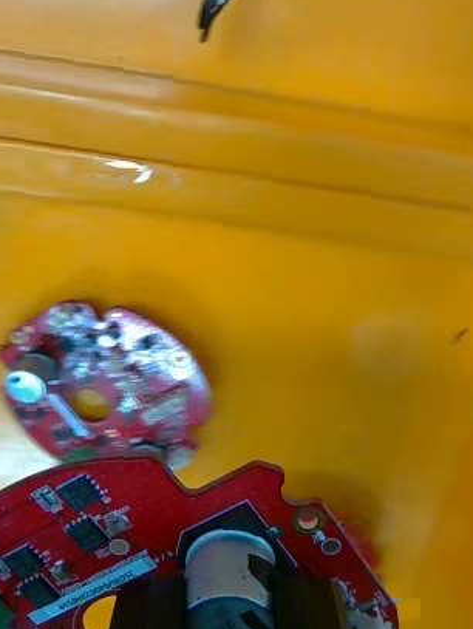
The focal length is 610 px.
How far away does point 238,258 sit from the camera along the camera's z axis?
0.249m

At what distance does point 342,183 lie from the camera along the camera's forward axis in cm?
17.4

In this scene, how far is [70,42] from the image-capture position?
0.715 feet

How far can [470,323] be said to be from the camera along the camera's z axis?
26.2cm

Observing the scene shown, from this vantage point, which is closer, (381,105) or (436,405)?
(381,105)

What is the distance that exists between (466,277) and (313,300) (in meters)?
0.064

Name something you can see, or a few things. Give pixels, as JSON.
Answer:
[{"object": "silver cylinder", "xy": [227, 615]}]

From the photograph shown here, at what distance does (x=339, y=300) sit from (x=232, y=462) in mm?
94

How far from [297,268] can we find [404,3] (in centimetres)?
10.4

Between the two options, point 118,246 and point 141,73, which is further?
point 118,246

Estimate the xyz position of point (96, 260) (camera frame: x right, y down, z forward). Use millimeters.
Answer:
(-57, -22, 248)

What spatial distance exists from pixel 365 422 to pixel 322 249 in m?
0.087

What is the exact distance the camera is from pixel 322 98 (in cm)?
22.7

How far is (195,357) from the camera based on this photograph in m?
0.259

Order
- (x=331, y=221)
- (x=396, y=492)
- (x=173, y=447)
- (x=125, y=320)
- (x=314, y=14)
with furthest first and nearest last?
(x=396, y=492), (x=173, y=447), (x=125, y=320), (x=314, y=14), (x=331, y=221)

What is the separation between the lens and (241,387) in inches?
10.72

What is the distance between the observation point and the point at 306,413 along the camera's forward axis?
0.912 feet

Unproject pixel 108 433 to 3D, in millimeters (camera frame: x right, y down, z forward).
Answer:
(-57, 53, 273)
